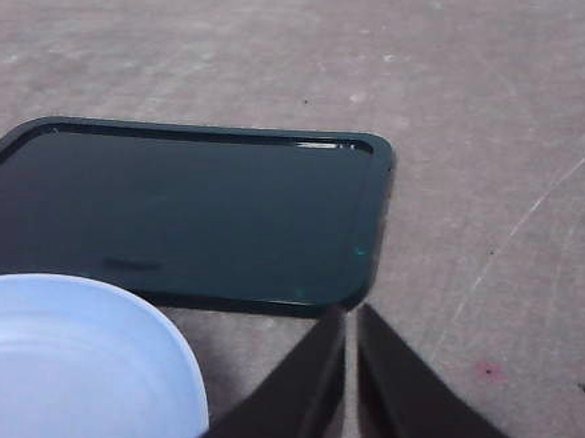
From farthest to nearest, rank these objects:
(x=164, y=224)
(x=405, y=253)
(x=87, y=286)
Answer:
(x=164, y=224) → (x=405, y=253) → (x=87, y=286)

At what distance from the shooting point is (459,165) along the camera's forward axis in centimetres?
37.7

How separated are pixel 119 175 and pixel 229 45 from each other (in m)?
0.23

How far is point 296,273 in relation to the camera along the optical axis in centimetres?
30.3

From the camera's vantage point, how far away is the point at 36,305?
28.3 centimetres

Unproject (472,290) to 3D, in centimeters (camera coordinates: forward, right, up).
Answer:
(28.8, 8.7, -3.5)

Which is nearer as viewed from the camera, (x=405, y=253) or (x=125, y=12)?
(x=405, y=253)

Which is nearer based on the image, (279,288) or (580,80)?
(279,288)

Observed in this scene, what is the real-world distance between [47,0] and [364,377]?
0.74 meters

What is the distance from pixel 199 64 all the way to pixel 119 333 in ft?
1.06

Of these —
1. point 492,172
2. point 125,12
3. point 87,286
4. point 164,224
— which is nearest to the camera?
point 87,286

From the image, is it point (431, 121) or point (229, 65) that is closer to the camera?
point (431, 121)

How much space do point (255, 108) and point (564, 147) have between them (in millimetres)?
225

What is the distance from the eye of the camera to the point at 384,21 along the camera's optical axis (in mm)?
598

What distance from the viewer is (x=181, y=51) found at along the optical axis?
1.853ft

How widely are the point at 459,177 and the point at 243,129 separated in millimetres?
152

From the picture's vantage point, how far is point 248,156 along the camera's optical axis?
1.297 feet

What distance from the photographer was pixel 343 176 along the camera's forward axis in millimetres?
370

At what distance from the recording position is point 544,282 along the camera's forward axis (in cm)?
28.8

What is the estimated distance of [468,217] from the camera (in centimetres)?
33.3

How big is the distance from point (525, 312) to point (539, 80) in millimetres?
262

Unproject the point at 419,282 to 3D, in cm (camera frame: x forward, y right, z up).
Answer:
(29.6, 6.2, -3.2)

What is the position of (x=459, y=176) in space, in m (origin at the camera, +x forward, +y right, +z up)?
(0.367, 0.104, 0.026)
